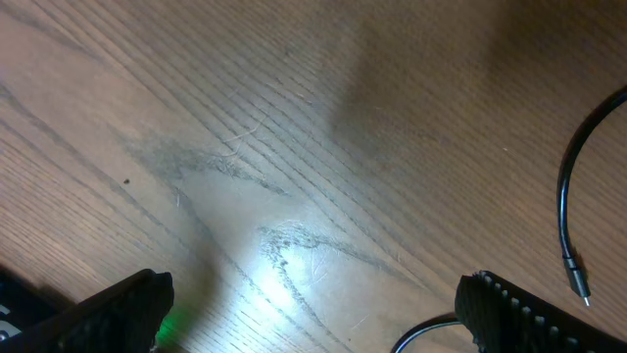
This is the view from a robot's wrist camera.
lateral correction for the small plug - right 15.7 centimetres
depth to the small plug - 18.9 centimetres
